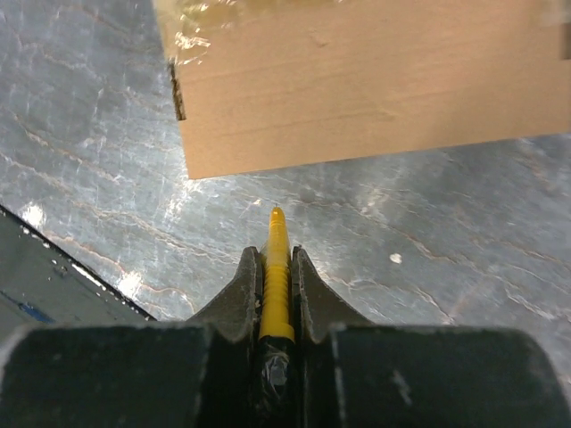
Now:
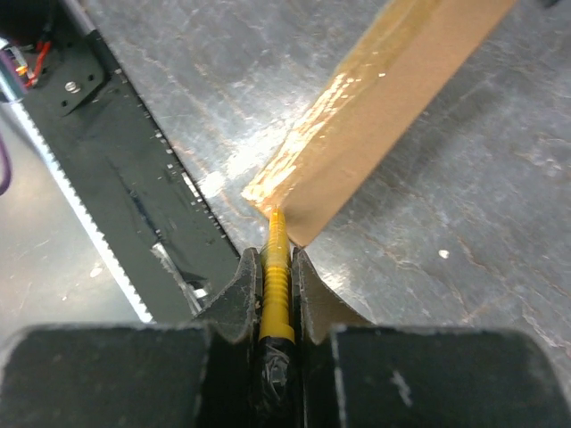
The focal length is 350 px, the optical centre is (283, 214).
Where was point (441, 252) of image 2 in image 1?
[392, 257]
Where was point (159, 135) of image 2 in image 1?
[26, 230]
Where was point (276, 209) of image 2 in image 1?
moved
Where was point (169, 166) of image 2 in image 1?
[55, 261]
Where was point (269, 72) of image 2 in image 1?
[117, 115]
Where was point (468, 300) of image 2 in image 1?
[442, 299]
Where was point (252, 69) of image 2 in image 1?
[96, 119]
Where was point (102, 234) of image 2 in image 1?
hidden
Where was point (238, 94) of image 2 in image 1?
[93, 154]
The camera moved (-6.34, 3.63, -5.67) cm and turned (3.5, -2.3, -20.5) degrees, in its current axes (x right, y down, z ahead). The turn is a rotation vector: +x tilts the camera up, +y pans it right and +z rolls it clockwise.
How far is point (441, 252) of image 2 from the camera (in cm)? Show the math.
Same point in image 1: (392, 257)
Lens distortion: small
Corrected for the turn = (392, 257) rotated by (-3.5, 2.3, 20.5) degrees = (382, 318)
Disparity in y = 318 - 252 = 66 px
Pixels from centre = 318 - 214 = 104 px
Depth = (focal length * move down - pixels from centre * move ahead) / disparity = (350 * 3.63 - 104 * (-5.67)) / 66 = (1270.5 - (-589.68)) / 66 = 1860.18 / 66 = 28.2 cm
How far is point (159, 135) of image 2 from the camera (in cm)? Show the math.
Same point in image 1: (26, 230)
Lens distortion: small
Corrected for the turn = (26, 230) rotated by (-3.5, 2.3, 20.5) degrees = (54, 164)
Disparity in x = 54 - 159 = -105 px
Pixels from centre = 54 - 283 = -229 px
Depth = (focal length * move right - pixels from centre * move ahead) / disparity = (350 * (-6.34) - (-229) * (-5.67)) / (-105) = (-2219 - 1298.43) / (-105) = -3517.43 / (-105) = 33.5 cm
